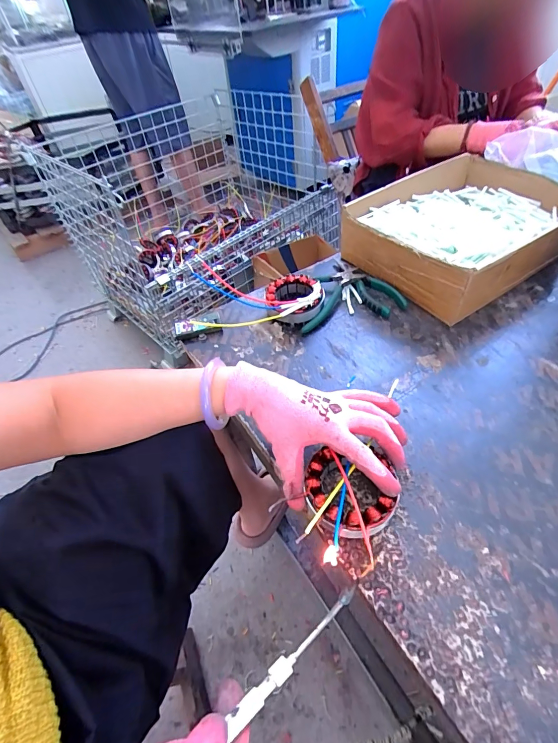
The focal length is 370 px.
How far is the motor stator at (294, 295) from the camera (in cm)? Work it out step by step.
Opposite edges: (265, 299), (324, 299)
Actual size ≈ 8.9 cm
Size in the image = 324 - 265 = 59 px
Distance = focal length * actual size / size in the image = 370 * 8.9 / 59 = 55.8 cm
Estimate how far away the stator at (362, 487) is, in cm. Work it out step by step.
Opposite edges: (371, 445), (371, 536)
Actual size ≈ 8.5 cm
Size in the image = 536 - 445 = 91 px
Distance = focal length * actual size / size in the image = 370 * 8.5 / 91 = 34.6 cm
